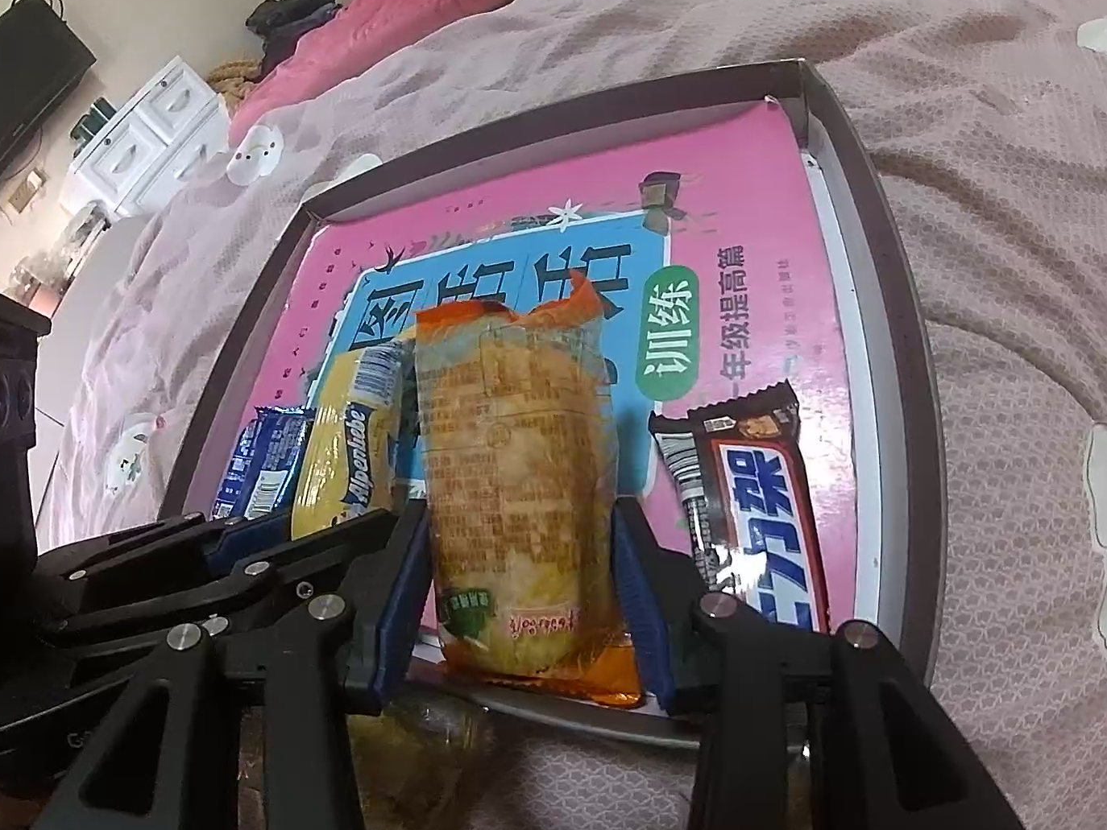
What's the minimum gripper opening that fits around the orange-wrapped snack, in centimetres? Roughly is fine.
~4 cm
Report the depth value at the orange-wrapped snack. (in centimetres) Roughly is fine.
~10 cm
